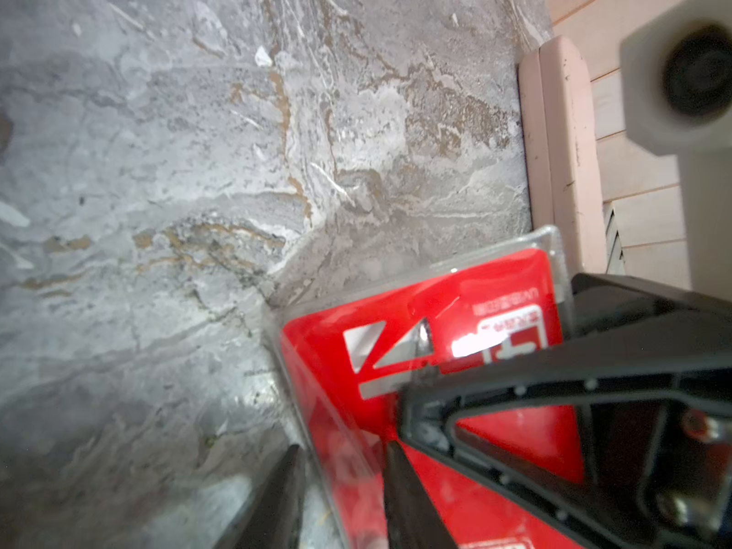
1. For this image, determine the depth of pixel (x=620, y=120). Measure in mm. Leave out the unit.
384
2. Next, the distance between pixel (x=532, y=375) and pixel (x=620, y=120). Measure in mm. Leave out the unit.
432
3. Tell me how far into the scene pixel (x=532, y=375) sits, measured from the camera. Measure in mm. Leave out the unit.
87
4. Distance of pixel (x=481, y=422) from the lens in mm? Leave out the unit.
95
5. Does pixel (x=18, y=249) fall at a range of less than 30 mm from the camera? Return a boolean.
False
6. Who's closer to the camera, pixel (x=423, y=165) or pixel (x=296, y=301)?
pixel (x=296, y=301)
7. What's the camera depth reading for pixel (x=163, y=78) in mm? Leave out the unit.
78
